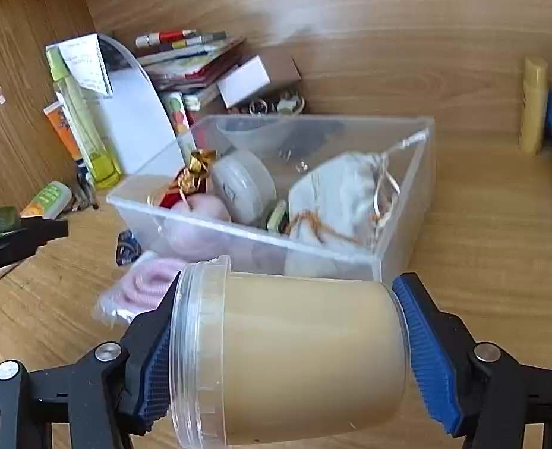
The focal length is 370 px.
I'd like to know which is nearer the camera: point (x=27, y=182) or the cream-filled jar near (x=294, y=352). The cream-filled jar near (x=294, y=352).
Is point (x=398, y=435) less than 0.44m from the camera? Yep.
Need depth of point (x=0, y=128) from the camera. 0.412m.
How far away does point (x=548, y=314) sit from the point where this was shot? 0.198m.
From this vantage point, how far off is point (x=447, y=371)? 0.070m.
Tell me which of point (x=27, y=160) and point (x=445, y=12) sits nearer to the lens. Point (x=445, y=12).
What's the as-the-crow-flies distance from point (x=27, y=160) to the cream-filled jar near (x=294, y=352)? 0.557m.
